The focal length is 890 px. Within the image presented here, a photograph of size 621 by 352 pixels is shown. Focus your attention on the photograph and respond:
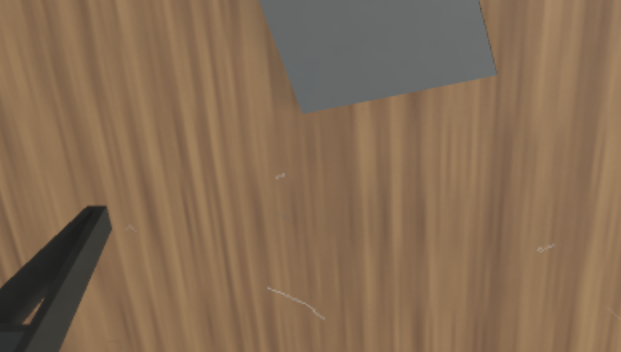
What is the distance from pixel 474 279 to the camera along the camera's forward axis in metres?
0.23

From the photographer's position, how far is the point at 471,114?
0.20 meters

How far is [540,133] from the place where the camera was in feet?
0.66

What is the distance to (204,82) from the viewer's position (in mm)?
209
